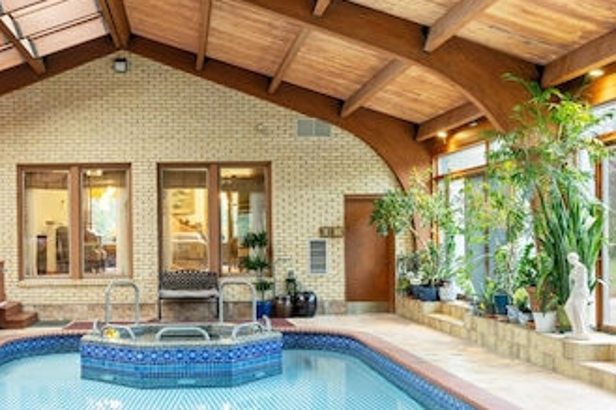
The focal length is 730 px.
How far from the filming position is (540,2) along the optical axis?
6662 mm

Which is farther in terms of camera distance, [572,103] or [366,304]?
[366,304]

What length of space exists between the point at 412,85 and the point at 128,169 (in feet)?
14.9

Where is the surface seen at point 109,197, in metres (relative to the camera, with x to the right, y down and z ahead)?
(-3.18, -0.13, 11.50)

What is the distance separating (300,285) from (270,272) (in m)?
0.52

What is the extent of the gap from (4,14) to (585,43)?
20.9ft

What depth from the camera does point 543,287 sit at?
7.28 metres

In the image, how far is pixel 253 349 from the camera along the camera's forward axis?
781cm

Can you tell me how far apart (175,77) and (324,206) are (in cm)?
315

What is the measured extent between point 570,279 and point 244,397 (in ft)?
10.3

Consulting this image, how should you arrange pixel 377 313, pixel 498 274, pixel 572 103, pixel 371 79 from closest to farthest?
1. pixel 572 103
2. pixel 498 274
3. pixel 371 79
4. pixel 377 313

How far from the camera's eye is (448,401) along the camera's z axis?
5.98m

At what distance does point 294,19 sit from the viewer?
26.0 feet

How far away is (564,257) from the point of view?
281 inches

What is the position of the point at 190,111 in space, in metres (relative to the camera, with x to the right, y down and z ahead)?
(-1.88, -1.49, 11.62)

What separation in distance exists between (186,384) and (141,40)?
6.32m

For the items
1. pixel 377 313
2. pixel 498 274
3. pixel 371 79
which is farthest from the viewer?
pixel 377 313

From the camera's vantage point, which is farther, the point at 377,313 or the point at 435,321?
the point at 377,313

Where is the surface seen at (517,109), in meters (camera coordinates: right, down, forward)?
(1.95, -0.90, 7.44)

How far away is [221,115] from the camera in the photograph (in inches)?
461

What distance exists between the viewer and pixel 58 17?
32.0ft

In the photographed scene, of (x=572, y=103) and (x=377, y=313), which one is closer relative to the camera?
(x=572, y=103)

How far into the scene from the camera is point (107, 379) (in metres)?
7.27
